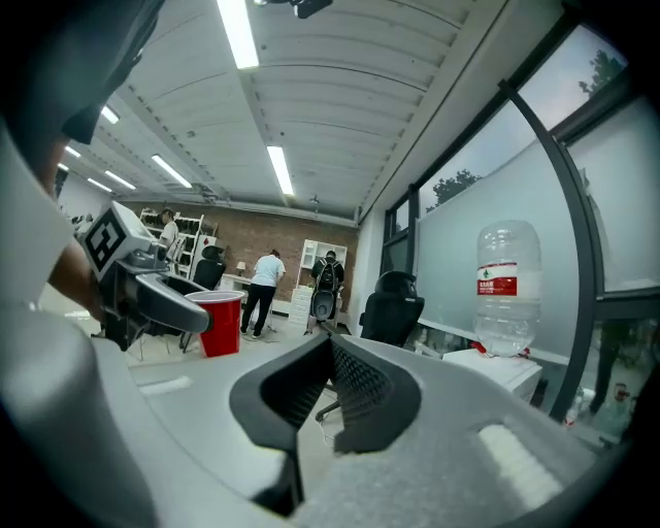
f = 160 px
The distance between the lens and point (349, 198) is 296cm.
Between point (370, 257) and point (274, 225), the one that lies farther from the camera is point (274, 225).
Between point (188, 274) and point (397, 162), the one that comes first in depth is point (397, 162).
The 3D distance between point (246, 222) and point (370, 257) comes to 286cm.
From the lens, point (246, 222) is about 335cm away.
